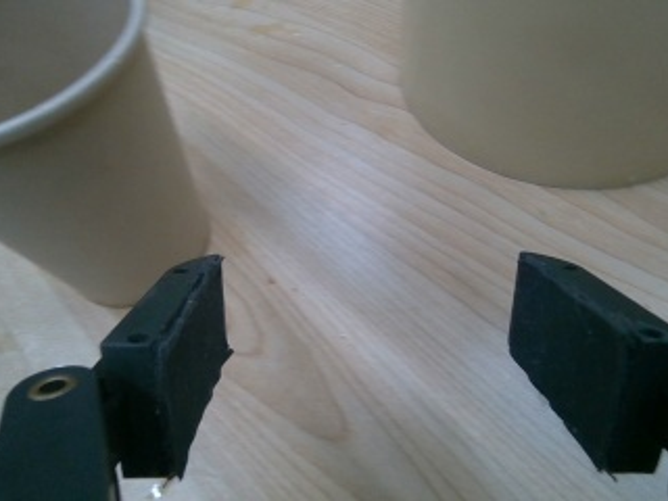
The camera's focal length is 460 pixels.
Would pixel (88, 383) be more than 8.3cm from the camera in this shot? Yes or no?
no
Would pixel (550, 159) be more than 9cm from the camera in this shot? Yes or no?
yes
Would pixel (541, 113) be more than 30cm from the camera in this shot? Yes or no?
no
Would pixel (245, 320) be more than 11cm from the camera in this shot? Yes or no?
yes
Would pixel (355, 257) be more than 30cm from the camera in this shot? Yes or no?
no
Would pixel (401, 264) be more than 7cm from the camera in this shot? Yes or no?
yes
